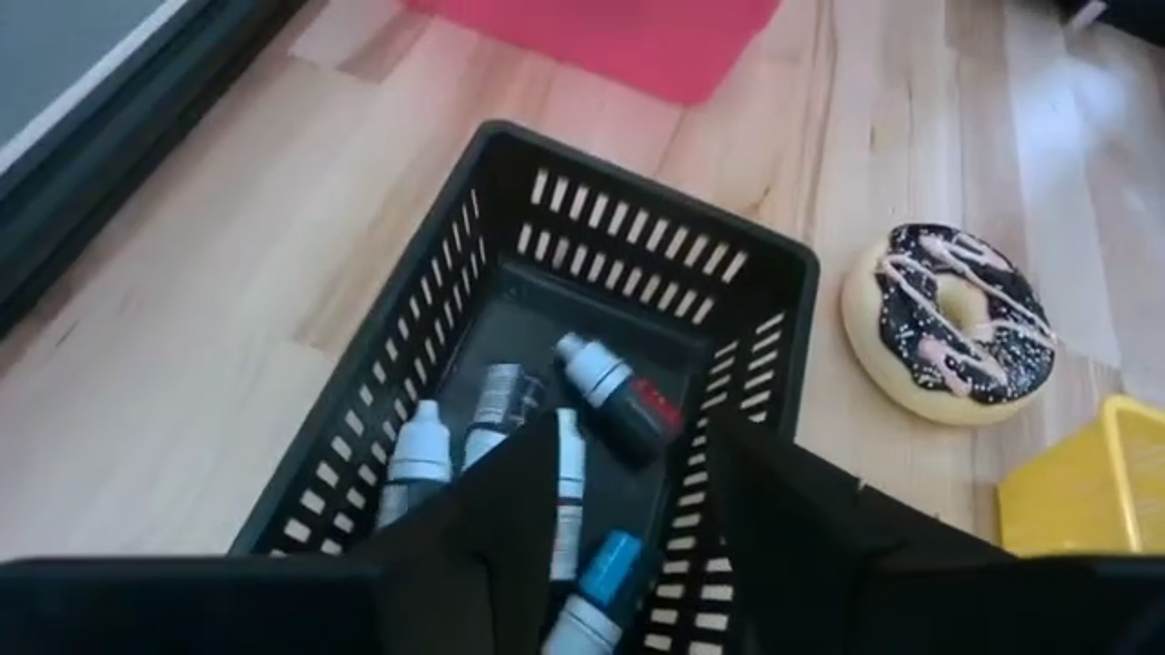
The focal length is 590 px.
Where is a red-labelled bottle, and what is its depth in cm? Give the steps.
Pixel: (641, 415)
Edges: (558, 342), (665, 448)
Size in pixels = √((665 − 558)² + (448 − 342)²) = 151 px
True size ≈ 5.1 cm
Depth = focal length × true size / size in pixels = 590 × 5.1 / 151 = 19.9 cm
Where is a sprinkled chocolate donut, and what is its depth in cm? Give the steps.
Pixel: (949, 330)
Edges: (870, 248), (1025, 403)
Size in pixels = √((1025 − 870)² + (403 − 248)²) = 219 px
True size ≈ 7.9 cm
Depth = focal length × true size / size in pixels = 590 × 7.9 / 219 = 21.3 cm
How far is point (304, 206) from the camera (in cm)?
21.5
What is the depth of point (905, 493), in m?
0.217
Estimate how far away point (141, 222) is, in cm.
19.8
